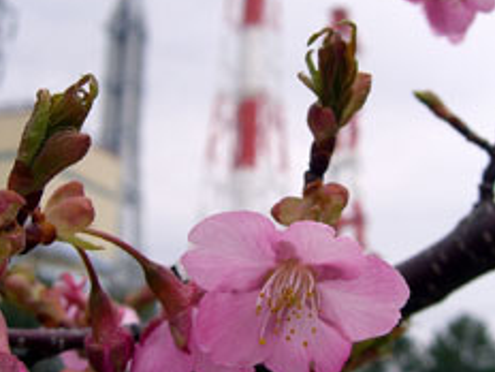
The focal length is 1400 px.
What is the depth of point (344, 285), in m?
0.21
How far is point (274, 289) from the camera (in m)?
0.21
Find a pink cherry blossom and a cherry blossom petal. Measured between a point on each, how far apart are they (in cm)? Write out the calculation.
Pink cherry blossom: pixel (286, 296), depth: about 20.8 cm
Cherry blossom petal: pixel (363, 302), depth: about 20.8 cm
Difference across the image: about 1.1 cm
Depth difference = 20.8 - 20.8 = 0.0 cm
Total distance = sqrt(difference across the image^2 + depth difference^2) = sqrt(1.1^2 + 0.0^2) = 1.1 cm
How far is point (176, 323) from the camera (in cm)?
20.7
